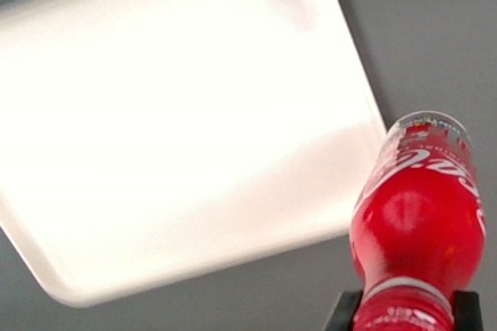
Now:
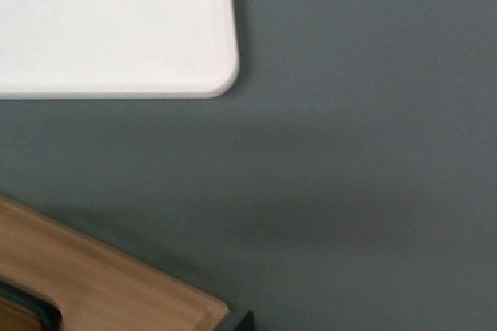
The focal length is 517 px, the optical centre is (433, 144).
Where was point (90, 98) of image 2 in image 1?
[272, 249]
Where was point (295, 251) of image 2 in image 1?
[495, 330]
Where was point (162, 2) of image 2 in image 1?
[316, 146]
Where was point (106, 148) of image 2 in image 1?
[297, 288]
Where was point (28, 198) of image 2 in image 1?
out of view
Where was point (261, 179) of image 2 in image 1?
hidden
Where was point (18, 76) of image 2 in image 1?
[204, 248]
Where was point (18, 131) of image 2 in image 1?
[216, 294]
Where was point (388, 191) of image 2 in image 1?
out of view
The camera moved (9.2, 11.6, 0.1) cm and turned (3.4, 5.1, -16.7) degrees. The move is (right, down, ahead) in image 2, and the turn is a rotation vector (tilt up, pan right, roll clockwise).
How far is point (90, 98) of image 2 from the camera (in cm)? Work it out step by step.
Match in image 1: (272, 249)
Lens distortion: too large to triangulate
Depth by eye ~ 46.7 cm
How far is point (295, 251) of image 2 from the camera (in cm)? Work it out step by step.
Match in image 1: (495, 330)
Lens distortion: small
Corrected for the turn = (495, 330) rotated by (-3.4, -5.1, 16.7) degrees = (389, 368)
Parallax in y = 368 - 251 = 117 px
Pixels from centre = 368 - 144 = 224 px
Depth = (focal length * move down - pixels from centre * move ahead) / parallax = (517 * 11.6 - 224 * 0.1) / 117 = (5997.2 - 22.4) / 117 = 5974.8 / 117 = 51.1 cm
